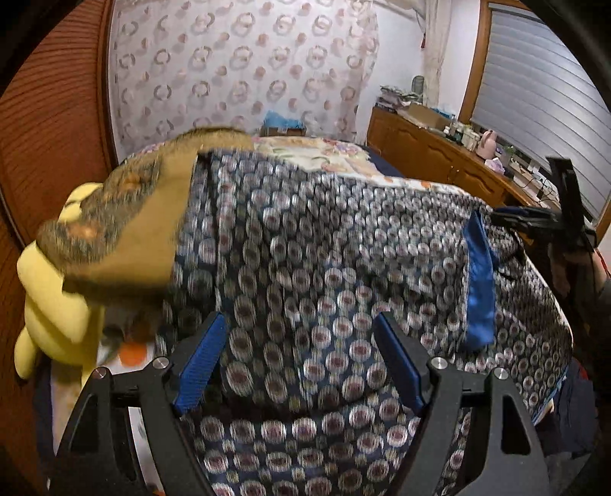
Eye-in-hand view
Camera-to-wooden sideboard at <439, 157> range? -> 54.6 inches
distance from camera to the bright blue satin strip at <479, 282>? -> 8.6 inches
how far away is the mustard-gold brocade cushion at <126, 225> from the wooden sideboard at <439, 157> -> 71.9 inches
